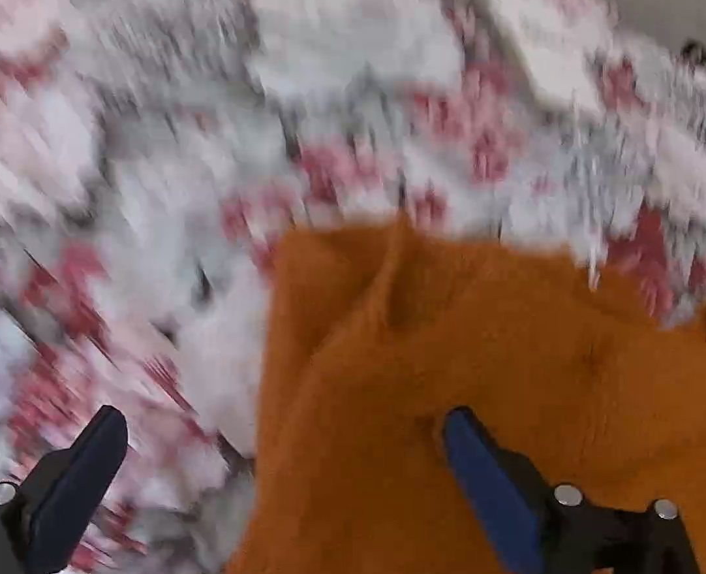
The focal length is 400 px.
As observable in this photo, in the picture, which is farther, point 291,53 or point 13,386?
point 291,53

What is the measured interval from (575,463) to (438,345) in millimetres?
76

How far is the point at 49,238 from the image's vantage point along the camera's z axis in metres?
0.113

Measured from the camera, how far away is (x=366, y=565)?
0.357ft

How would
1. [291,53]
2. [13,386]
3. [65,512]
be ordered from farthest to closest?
[291,53], [13,386], [65,512]

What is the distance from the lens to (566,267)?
0.146 meters

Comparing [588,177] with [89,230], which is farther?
[588,177]

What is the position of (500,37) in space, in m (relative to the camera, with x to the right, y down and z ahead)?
(0.075, -0.116, 0.154)

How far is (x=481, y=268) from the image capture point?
0.137 meters

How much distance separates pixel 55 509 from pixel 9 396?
0.276 ft

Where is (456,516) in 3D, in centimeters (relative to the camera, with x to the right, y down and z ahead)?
(3.8, 7.6, 11.7)

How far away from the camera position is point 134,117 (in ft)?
0.422

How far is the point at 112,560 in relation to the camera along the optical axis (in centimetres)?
9.9

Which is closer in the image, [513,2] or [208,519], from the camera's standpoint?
[208,519]

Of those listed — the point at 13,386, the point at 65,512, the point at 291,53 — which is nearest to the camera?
the point at 65,512

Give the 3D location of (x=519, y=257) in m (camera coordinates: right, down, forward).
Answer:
(0.064, -0.011, 0.143)

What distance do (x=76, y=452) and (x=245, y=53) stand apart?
0.518ft

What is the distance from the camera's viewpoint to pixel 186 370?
4.73 inches

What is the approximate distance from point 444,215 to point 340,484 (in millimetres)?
102

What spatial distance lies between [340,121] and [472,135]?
0.056 meters

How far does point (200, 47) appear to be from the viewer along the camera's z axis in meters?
0.140

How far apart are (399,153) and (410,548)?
143 millimetres

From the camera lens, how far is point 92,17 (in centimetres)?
12.6
